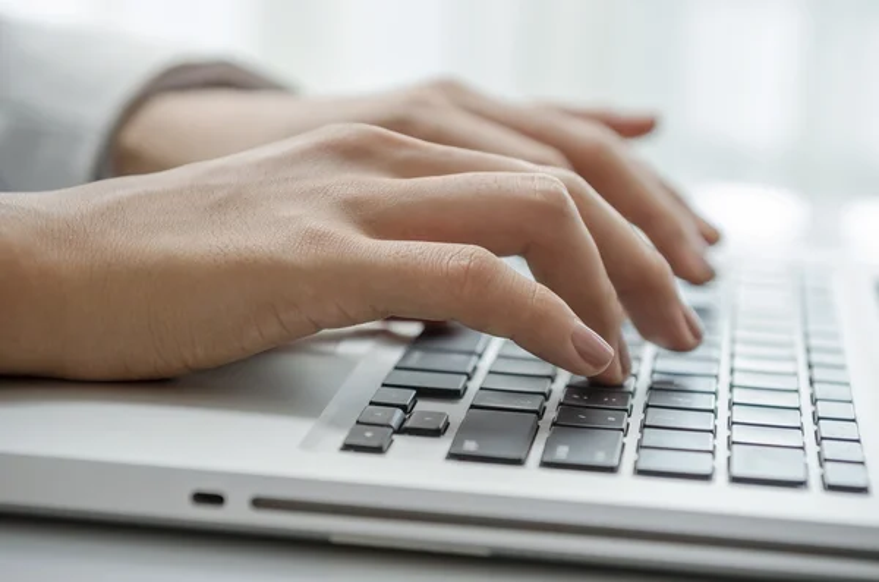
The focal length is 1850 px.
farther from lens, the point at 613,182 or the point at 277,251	The point at 613,182
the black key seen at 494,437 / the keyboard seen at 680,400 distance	2.0 in
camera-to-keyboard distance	15.3 in
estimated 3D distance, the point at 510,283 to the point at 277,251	1.9 in
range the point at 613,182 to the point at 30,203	6.4 in
